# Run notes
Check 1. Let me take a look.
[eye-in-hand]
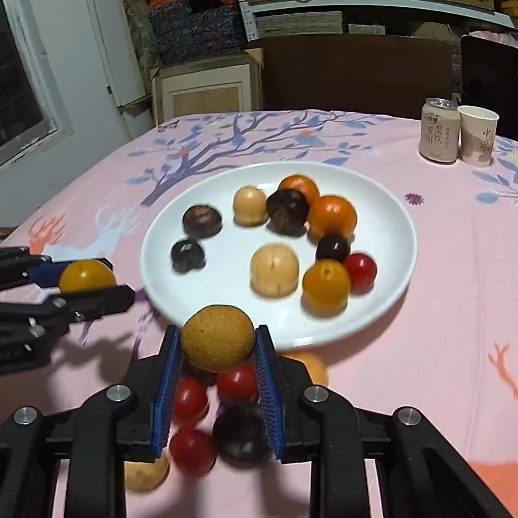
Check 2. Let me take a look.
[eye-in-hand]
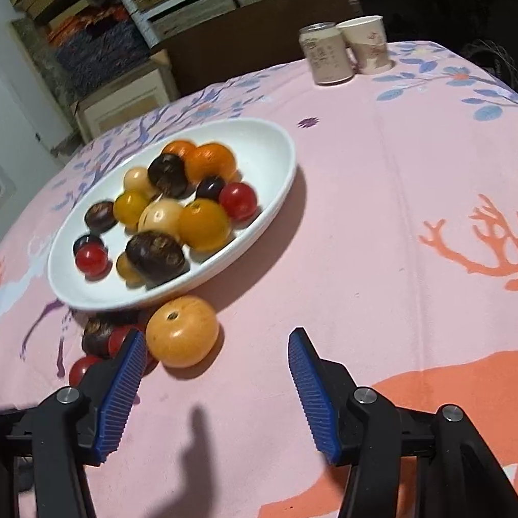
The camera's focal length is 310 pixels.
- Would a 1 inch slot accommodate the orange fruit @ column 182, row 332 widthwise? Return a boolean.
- False
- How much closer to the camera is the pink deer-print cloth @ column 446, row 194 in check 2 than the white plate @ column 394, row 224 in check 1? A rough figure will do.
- 3 inches.
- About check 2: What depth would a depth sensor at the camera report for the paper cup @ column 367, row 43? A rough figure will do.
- 13 inches.
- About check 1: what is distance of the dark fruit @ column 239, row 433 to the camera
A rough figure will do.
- 6 inches.
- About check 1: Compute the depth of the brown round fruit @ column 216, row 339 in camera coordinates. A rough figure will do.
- 4 inches.
